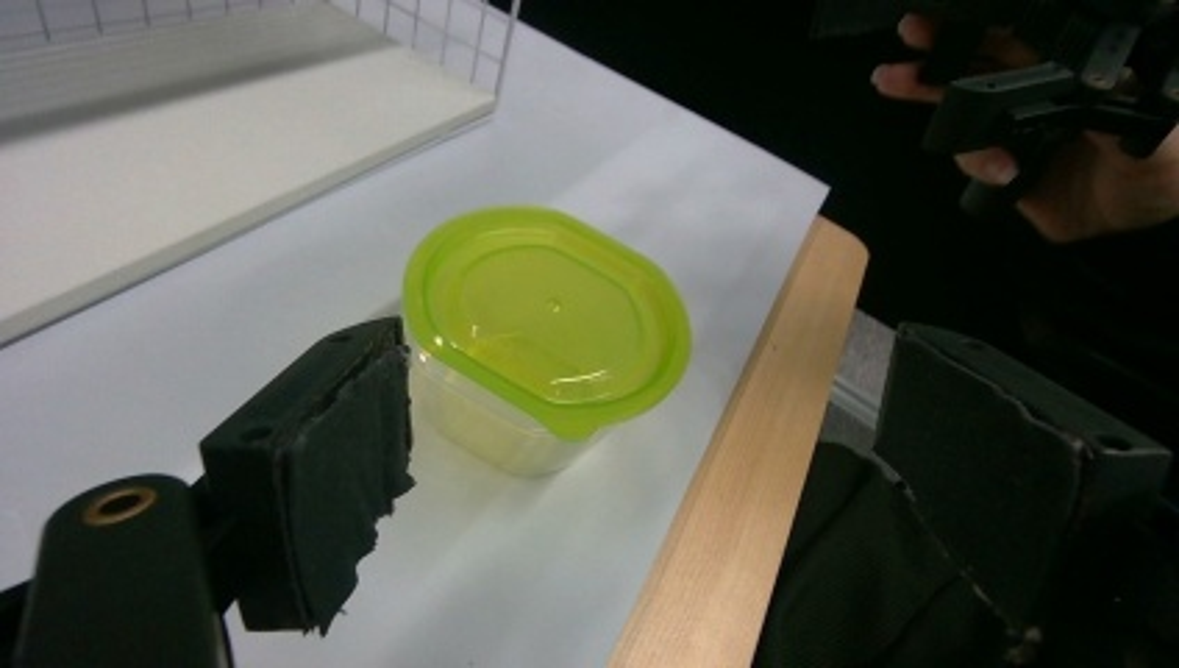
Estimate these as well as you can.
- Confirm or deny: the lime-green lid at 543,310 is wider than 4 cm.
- Yes.
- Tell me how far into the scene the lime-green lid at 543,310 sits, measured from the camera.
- Approximately 21.8 cm.
